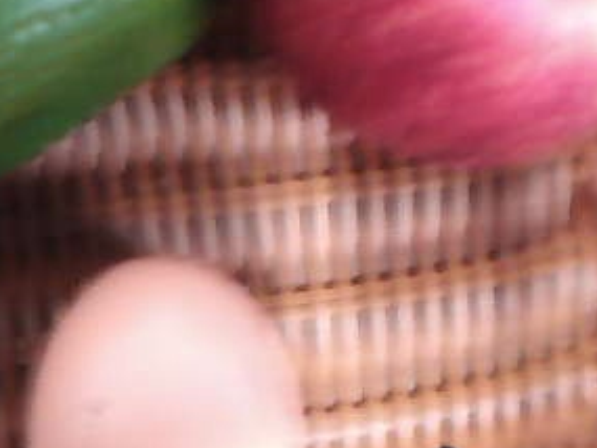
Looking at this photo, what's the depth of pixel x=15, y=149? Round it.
14 cm
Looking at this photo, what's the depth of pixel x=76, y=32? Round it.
13 cm
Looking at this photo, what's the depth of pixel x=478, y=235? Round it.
19 cm
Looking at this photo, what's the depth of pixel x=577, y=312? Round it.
19 cm
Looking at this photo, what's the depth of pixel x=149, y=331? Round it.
14 cm
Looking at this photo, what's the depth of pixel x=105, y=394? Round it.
14 cm
